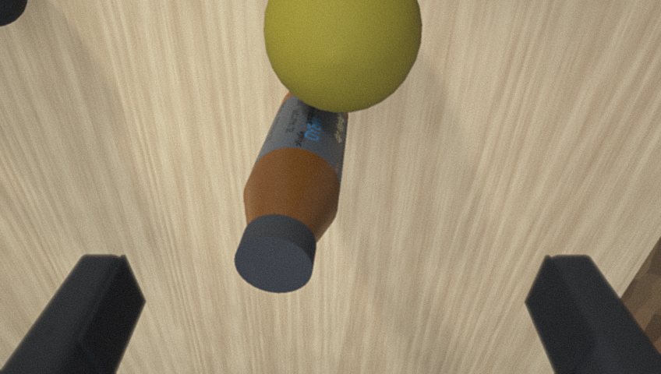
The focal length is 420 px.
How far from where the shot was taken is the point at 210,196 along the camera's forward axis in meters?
0.310

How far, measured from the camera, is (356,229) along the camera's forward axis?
0.316 metres

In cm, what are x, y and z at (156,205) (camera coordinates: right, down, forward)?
(-13.1, 1.4, 32.0)

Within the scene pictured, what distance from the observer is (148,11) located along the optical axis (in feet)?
0.778

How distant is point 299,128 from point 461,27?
0.105 m

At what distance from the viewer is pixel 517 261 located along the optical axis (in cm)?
32.1

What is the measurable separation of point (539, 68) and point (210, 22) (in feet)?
0.612

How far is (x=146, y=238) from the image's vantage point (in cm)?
34.1

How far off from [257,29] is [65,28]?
0.375 ft

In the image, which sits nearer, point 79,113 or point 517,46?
point 517,46

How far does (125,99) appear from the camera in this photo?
27.0cm

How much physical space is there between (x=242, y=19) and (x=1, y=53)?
15.5 centimetres

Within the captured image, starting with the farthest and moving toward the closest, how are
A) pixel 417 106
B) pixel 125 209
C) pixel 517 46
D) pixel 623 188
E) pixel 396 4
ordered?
pixel 125 209 → pixel 623 188 → pixel 417 106 → pixel 517 46 → pixel 396 4

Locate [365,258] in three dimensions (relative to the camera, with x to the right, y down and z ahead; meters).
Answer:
(0.028, 0.056, 0.332)

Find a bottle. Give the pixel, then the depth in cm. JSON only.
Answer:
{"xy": [291, 196], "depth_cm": 17.0}

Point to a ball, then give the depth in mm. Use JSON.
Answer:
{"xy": [342, 49], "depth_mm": 167}

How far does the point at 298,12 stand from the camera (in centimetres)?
16.8

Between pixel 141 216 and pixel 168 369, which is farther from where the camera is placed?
pixel 168 369

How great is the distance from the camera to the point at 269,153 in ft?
0.627
